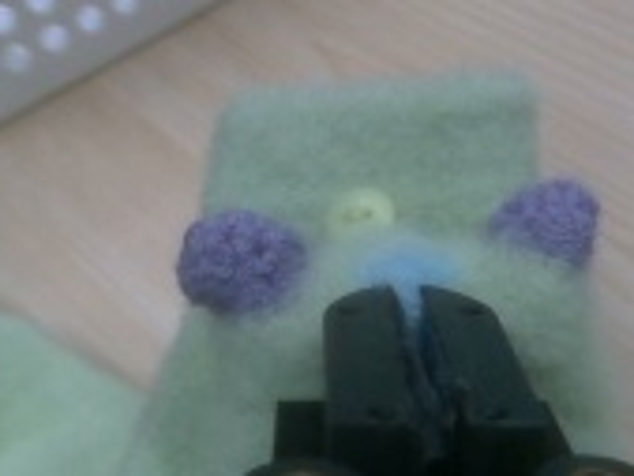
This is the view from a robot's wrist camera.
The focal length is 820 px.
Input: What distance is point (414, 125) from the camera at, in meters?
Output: 0.147 m
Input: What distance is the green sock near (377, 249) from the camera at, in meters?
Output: 0.130 m
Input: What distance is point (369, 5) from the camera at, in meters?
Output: 0.326 m
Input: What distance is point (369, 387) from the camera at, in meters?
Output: 0.084 m
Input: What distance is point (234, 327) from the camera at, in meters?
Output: 0.123 m
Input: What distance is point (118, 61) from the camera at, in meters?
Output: 0.313 m
